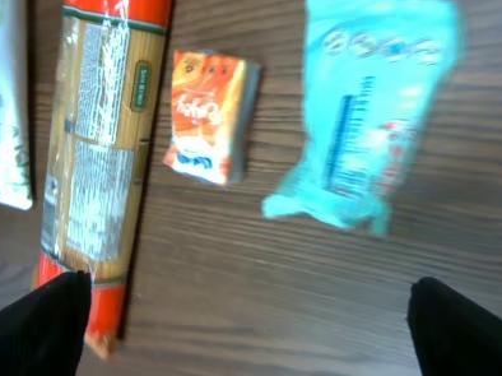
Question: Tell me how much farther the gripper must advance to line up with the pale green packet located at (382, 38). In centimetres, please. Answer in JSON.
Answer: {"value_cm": 13.8}

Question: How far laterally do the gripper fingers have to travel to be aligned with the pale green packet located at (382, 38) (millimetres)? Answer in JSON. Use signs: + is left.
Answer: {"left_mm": -66}

